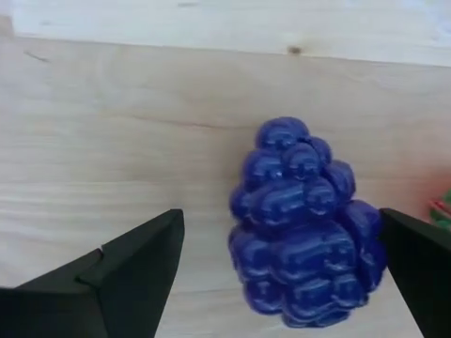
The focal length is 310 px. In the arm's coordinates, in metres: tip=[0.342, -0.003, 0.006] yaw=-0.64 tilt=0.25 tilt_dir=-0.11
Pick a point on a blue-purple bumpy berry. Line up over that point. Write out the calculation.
Blue-purple bumpy berry: pixel (305, 230)
Spot straight below the gripper: (283, 225)
Gap right in the image ≈ 0.000 m
Gap up in the image ≈ 0.007 m
Image right, in the arm's axes = (cos(yaw), sin(yaw)) = (cos(-0.64), sin(-0.64)) = (0.802, -0.597)
Image up, in the arm's axes = (-sin(yaw), cos(yaw)) = (0.597, 0.802)
Move = gap right · image right + gap up · image up = 0.000 · (0.802, -0.597) + 0.007 · (0.597, 0.802) = (0.004, 0.006) m
Goal = tip + move = (0.342, -0.003) + (0.004, 0.006) = (0.346, 0.003) m
Length of the move = √(0.004² + 0.006²) = 0.007 m
Lined up already (within 0.02 m)? 0.007 < 0.02, so yes
